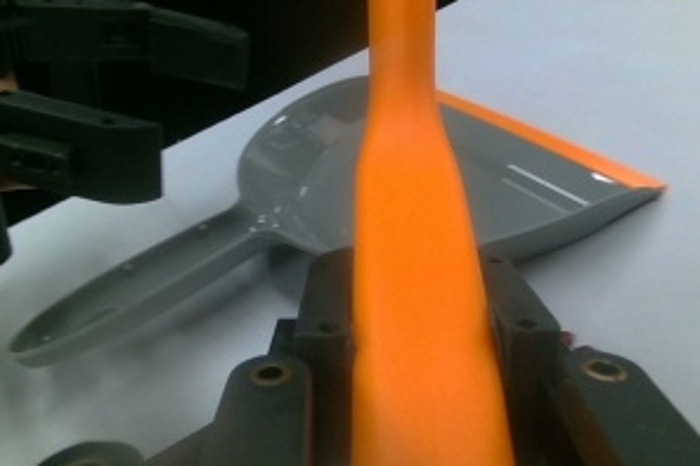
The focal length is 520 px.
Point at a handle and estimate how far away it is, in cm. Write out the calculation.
Pixel: (121, 301)
Opposite edges: (15, 355), (257, 227)
Size in the image = √((257 − 15)² + (355 − 227)²) = 274 px
Real size ≈ 9.8 cm
Distance from the camera = focal length × real size ÷ size in the image = 520 × 9.8 ÷ 274 = 18.6 cm
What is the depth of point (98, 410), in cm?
20.6
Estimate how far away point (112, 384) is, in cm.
21.4
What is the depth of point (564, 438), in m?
0.068
